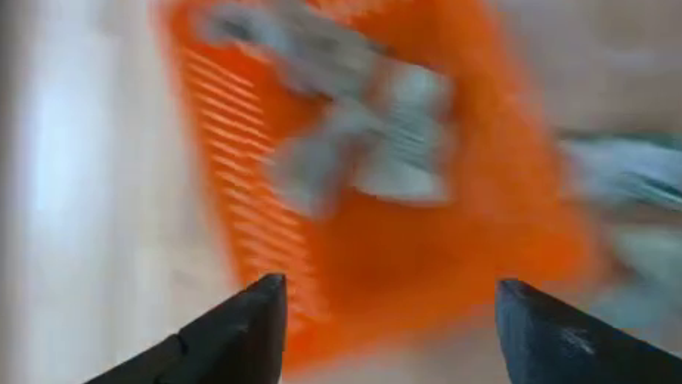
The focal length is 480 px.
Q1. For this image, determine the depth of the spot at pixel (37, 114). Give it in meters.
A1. 0.269 m

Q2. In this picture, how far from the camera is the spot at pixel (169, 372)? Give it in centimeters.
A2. 6.3 cm

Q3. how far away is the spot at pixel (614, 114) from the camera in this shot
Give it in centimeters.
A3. 19.3 cm

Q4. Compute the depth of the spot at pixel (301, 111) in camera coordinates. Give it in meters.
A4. 0.225 m

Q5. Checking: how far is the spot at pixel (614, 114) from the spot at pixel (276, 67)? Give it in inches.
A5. 5.7 in

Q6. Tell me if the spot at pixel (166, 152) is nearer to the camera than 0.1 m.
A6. no

